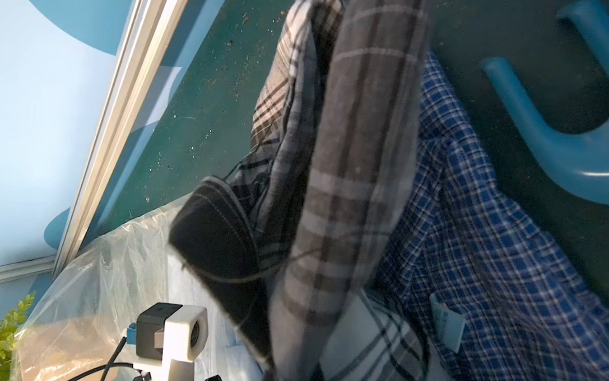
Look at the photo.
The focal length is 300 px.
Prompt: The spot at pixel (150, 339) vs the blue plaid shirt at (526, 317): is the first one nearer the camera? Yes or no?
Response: No

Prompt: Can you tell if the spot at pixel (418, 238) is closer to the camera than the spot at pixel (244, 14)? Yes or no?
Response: Yes

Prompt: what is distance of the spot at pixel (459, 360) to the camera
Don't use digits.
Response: Sixteen centimetres

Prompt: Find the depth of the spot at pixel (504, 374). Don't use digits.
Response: Fifteen centimetres

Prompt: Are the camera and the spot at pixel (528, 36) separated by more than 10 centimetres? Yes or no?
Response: Yes

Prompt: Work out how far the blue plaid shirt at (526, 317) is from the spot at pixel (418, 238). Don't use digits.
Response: Five centimetres

